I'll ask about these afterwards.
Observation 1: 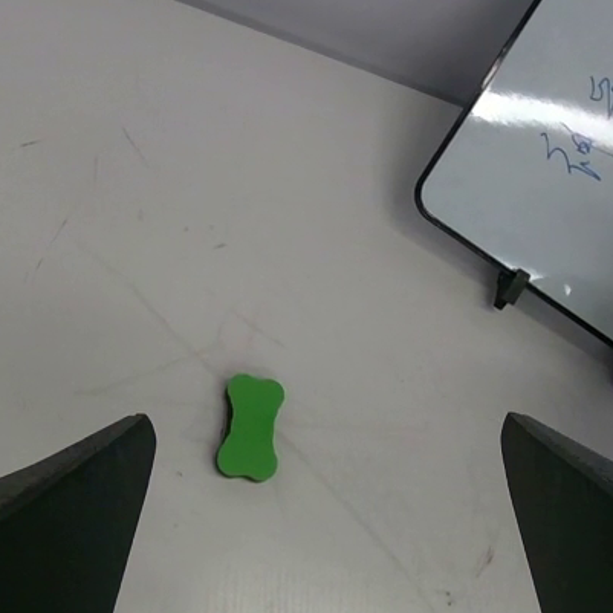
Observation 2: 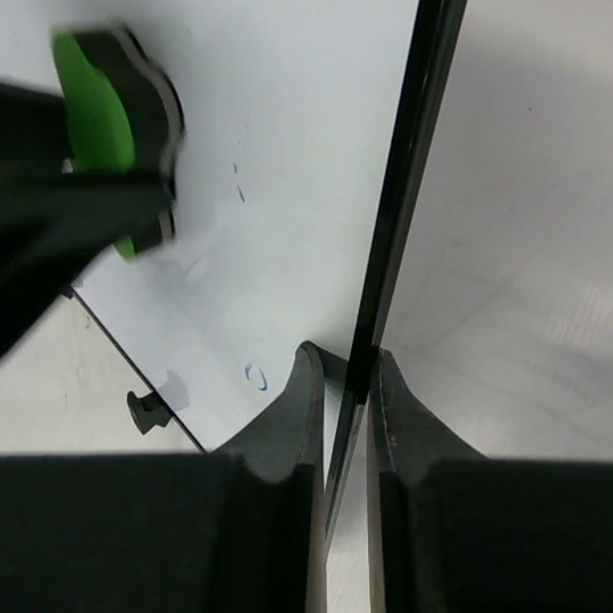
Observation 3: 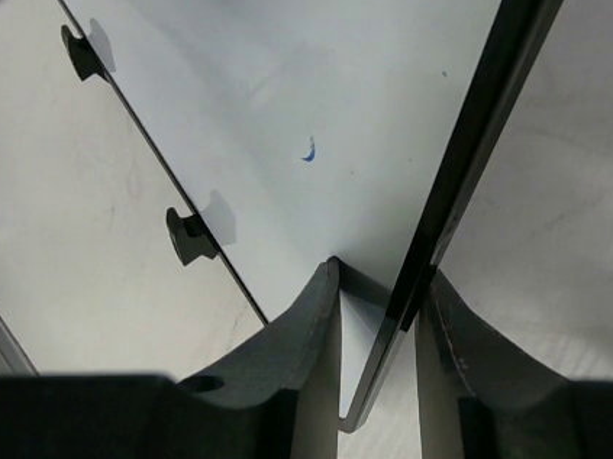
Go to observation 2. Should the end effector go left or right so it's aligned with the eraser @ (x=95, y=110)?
left
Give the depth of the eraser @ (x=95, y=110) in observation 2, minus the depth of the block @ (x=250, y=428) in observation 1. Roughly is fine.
-25 centimetres
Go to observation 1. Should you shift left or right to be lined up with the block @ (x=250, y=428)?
left
